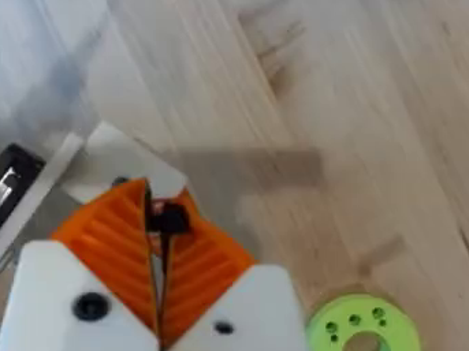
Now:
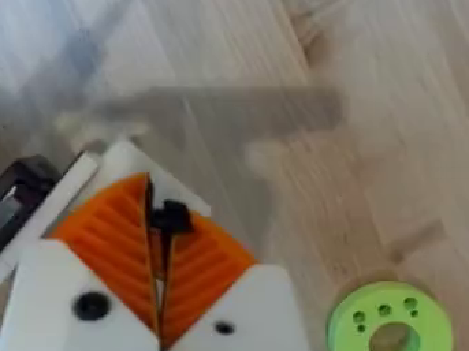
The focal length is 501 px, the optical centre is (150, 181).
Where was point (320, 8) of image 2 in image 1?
[282, 45]
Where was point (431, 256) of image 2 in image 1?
[395, 268]
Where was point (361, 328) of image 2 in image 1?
[334, 338]
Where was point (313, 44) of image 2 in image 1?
[277, 76]
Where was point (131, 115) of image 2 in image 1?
hidden
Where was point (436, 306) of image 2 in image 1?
[403, 316]
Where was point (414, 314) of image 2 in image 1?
[383, 324]
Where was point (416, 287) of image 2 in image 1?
[383, 298]
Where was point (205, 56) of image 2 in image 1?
[182, 87]
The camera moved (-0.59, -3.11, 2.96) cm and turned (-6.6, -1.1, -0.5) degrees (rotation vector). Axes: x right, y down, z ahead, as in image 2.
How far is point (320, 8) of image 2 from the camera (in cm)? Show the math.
In image 1: (282, 45)
Lens distortion: small
Without the rotation = (282, 45) rotated by (6.6, 1.1, 0.5) degrees = (299, -19)
Parallax in y = -19 - 8 = -27 px
Pixels from centre = -19 - 181 = -200 px
Depth = (focal length · move down - pixels from centre · move ahead) / parallax = (501 · (-3.11) - (-200) · 2.96) / (-27) = (-1558.11 - (-592)) / (-27) = -966.11 / (-27) = 35.8 cm
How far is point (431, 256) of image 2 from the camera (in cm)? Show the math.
In image 1: (395, 268)
Lens distortion: small
Without the rotation = (395, 268) rotated by (6.6, 1.1, 0.5) degrees = (403, 212)
Parallax in y = 212 - 256 = -44 px
Pixels from centre = 212 - 181 = 31 px
Depth = (focal length · move down - pixels from centre · move ahead) / parallax = (501 · (-3.11) - 31 · 2.96) / (-44) = (-1558.11 - 91.76) / (-44) = -1649.87 / (-44) = 37.5 cm
